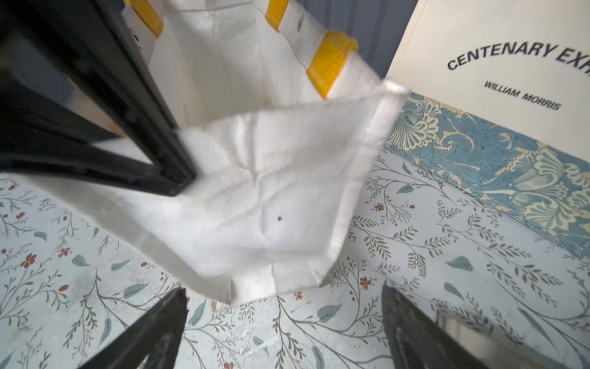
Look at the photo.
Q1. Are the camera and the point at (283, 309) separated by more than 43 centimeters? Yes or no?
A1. no

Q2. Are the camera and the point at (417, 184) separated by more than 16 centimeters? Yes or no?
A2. yes

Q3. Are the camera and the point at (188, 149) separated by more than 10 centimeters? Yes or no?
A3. no

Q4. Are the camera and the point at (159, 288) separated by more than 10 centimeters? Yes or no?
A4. yes

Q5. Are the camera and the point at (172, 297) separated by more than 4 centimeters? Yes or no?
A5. yes

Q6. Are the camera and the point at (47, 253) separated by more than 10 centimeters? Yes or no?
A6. yes

